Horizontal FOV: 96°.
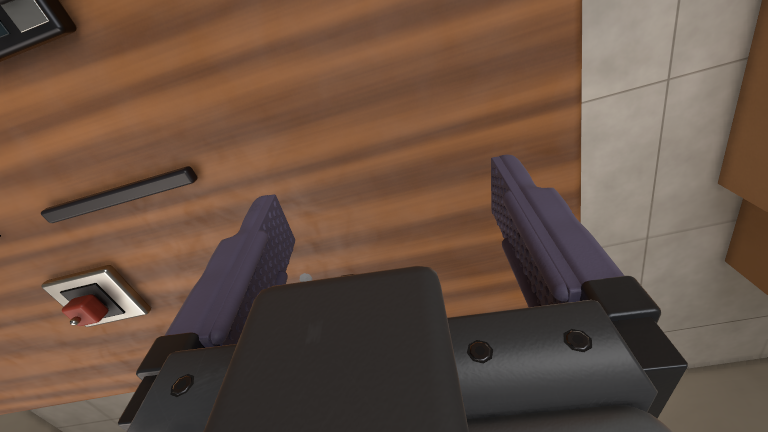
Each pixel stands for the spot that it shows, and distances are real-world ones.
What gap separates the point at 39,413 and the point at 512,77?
129.11 inches

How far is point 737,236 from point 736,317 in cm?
55.0

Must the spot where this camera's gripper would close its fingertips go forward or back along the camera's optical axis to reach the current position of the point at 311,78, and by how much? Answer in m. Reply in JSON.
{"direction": "forward", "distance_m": 0.169}

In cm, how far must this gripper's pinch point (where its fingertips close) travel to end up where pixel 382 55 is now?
21.1

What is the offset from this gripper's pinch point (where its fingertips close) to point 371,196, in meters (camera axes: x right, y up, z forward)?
(-0.015, 0.016, 0.237)

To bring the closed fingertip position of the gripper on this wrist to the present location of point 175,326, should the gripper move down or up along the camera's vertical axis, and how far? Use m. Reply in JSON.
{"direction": "down", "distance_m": 0.038}

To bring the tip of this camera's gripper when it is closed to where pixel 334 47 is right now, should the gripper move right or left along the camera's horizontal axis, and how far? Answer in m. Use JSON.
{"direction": "left", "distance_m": 0.046}

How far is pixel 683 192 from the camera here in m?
1.25

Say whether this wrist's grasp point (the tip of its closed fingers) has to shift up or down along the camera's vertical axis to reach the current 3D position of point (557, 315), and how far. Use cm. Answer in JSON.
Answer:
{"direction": "down", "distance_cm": 2.6}

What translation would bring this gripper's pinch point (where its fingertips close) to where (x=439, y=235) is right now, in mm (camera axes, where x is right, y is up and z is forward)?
(67, -30, 264)

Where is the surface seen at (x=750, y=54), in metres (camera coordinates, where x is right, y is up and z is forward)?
(1.063, 0.469, 0.999)

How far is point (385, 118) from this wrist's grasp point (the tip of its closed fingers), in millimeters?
209

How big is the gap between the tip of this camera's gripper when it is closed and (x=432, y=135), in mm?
216

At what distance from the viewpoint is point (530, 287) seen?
115 millimetres

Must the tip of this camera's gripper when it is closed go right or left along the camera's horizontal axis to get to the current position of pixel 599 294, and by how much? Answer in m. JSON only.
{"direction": "right", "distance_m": 0.049}

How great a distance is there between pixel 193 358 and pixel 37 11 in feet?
1.23

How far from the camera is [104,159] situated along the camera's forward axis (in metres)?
0.38

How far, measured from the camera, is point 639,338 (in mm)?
72

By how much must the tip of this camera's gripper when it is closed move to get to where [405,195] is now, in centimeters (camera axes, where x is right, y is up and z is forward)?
(2.4, 1.7, 23.5)

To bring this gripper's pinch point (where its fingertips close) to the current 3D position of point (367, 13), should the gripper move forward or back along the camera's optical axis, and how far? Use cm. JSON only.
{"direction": "forward", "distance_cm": 13.9}
